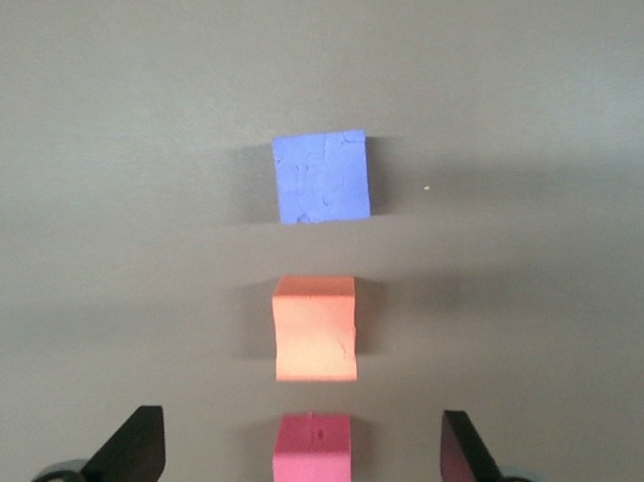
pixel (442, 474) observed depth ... 0.144m
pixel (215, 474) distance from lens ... 0.425m
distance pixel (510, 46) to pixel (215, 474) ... 0.437m
